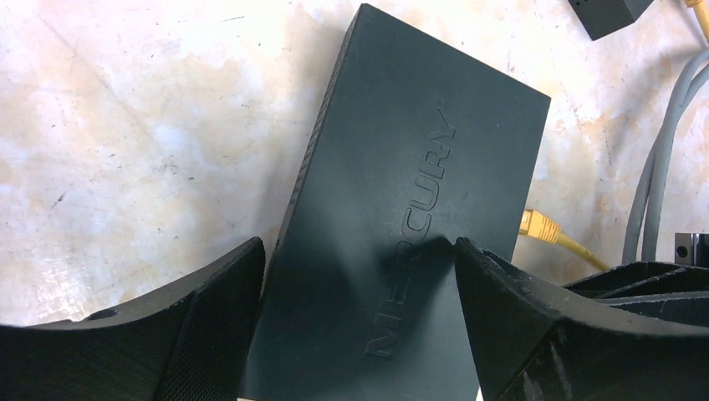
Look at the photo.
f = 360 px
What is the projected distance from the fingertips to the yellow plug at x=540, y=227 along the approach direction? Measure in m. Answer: 0.025 meters
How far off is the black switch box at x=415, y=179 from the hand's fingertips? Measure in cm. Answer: 3.6 centimeters
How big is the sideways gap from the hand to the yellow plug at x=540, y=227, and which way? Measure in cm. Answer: right 9.0 centimeters
